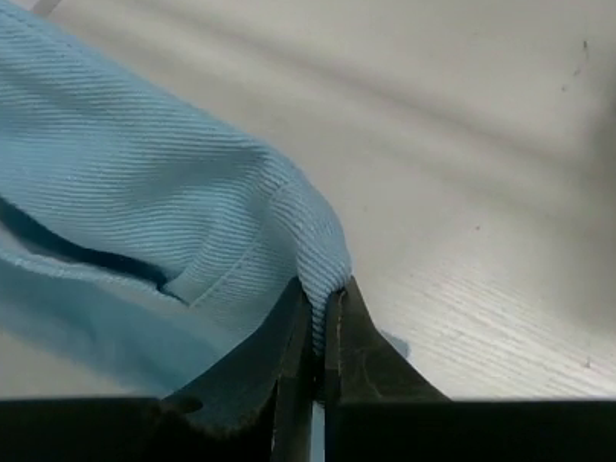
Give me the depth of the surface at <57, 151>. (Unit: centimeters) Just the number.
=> 18.4
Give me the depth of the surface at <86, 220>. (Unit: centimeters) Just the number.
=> 18.7
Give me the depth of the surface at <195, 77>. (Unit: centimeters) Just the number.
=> 53.0
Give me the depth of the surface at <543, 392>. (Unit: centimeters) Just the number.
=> 40.2
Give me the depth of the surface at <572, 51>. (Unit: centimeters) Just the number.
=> 51.1
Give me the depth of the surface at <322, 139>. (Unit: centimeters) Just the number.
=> 49.4
